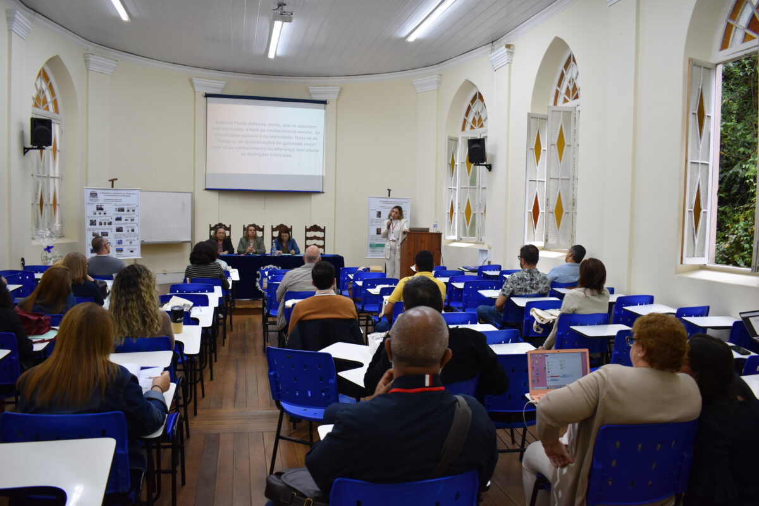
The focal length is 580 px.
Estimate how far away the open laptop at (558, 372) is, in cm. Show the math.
Opposite edges: (528, 372), (590, 372)
True size: about 27.0 cm
Size in the image = 590 - 528 = 62 px
Depth = focal length * true size / size in the image = 580 * 27.0 / 62 = 252.6 cm
